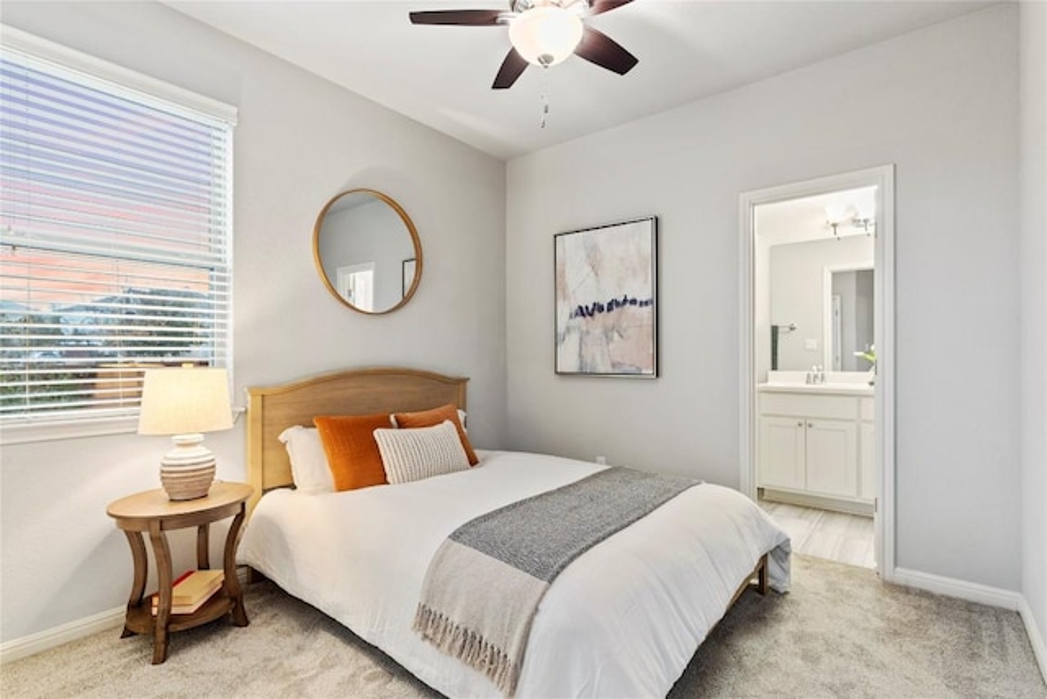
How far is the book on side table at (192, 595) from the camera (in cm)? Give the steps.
Opposite edges: (154, 615), (219, 569)
Actual span ≈ 33.2 cm
Span in the image = √((219 - 154)² + (615 - 569)²) = 80 px
Focal length ≈ 530 px
Depth = focal length × actual span / span in the image = 530 × 33.2 / 80 = 219.9 cm
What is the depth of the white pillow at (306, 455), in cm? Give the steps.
Opposite edges: (294, 425), (317, 493)
Actual span ≈ 36.5 cm
Span in the image = √((317 - 294)² + (493 - 425)²) = 72 px
Depth = focal length × actual span / span in the image = 530 × 36.5 / 72 = 268.7 cm
